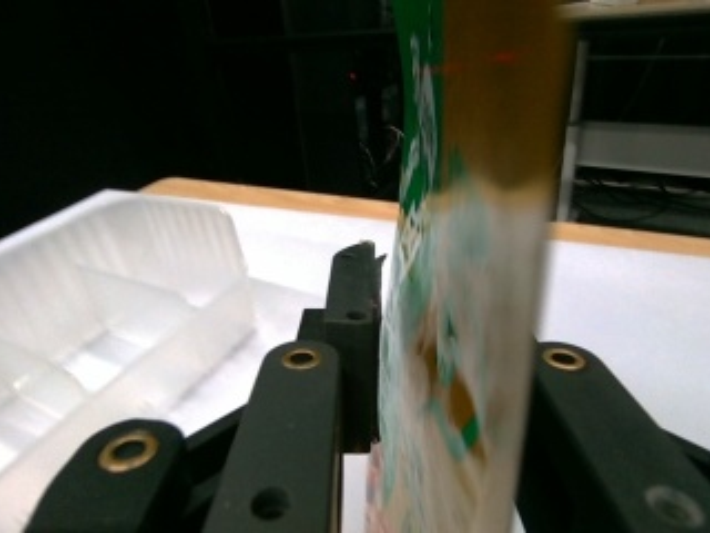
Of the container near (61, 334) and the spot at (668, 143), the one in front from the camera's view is the container near (61, 334).
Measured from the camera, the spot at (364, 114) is 72.3 in away.
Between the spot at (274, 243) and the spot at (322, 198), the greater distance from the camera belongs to the spot at (322, 198).
